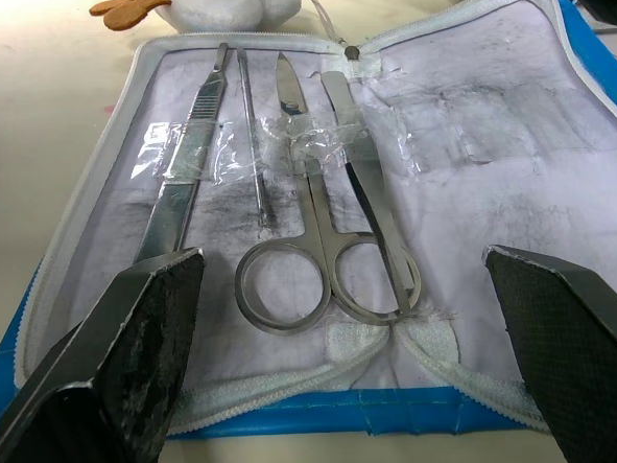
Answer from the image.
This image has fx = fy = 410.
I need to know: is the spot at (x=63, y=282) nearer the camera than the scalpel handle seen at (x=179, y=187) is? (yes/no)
Yes
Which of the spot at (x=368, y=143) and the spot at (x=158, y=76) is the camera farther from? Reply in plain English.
The spot at (x=158, y=76), it's more distant.
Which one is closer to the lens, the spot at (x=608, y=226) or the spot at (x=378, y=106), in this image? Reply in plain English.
That would be the spot at (x=608, y=226).
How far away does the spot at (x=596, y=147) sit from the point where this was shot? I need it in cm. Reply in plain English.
That's 12.1 cm.
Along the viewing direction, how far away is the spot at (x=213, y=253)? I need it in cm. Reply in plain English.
The camera is 10.5 cm from the spot at (x=213, y=253).
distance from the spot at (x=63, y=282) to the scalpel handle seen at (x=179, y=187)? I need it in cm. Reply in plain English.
I'd say 4.0 cm.
